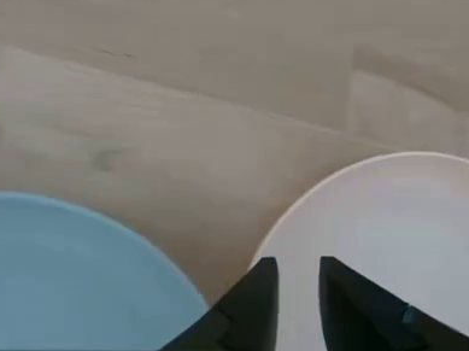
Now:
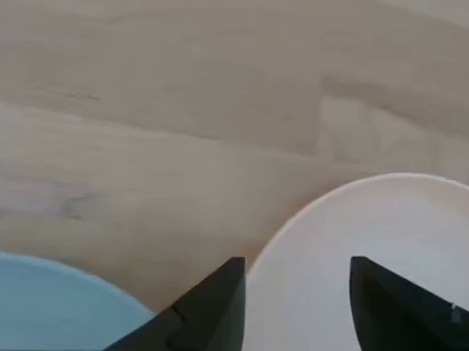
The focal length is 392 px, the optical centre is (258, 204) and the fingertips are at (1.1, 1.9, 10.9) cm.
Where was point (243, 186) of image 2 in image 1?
[267, 152]
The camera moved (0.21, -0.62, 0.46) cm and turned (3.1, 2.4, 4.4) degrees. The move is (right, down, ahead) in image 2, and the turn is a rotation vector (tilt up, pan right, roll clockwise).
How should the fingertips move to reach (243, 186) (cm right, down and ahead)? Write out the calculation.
Same point in image 1: (267, 152)
Lens distortion: small
Corrected for the turn = (267, 152) rotated by (-3.1, -2.4, -4.4) degrees = (247, 174)
Parallax in y = 174 − 186 = -12 px
Pixels from centre = 174 − 204 = -30 px
Depth = (focal length × move down − pixels from centre × move ahead) ÷ parallax = (392 × (-0.62) − (-30) × 0.46) ÷ (-12) = (-243.04 − (-13.8)) ÷ (-12) = -229.24 ÷ (-12) = 19.1 cm
Right of the camera = (x − centre x) × depth ÷ focal length = (243 − 258) × 19.1 ÷ 392 = -0.7 cm
Down from the camera = (y − centre y) × depth ÷ focal length = (186 − 204) × 19.1 ÷ 392 = -0.9 cm
Offset = (right, down, depth) − fingertips = (-0.7, -0.9, 19.1) − (1.1, 1.9, 10.9) = (-1.8, -2.8, 8.2) cm
Is that point where the fingertips would close? no
